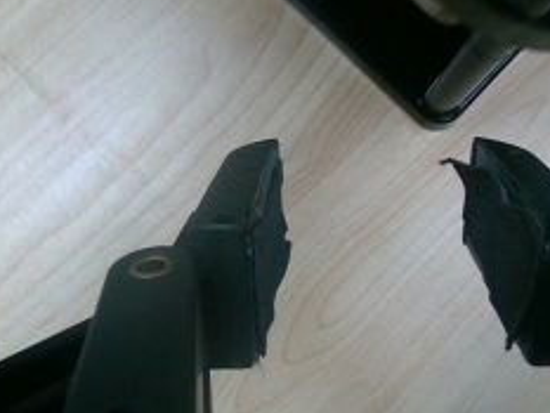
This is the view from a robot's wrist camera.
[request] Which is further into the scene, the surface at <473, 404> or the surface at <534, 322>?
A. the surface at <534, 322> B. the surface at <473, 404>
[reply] B.
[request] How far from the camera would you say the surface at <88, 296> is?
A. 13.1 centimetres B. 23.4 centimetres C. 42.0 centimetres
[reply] B.
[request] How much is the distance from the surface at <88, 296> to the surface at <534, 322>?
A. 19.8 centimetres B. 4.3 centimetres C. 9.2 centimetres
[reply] A.
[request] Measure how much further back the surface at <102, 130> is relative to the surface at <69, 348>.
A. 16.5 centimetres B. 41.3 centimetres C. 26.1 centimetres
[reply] A.
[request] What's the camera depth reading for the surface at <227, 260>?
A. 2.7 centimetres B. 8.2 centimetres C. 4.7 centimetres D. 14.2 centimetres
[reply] B.
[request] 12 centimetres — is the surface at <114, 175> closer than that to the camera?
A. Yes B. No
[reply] B.
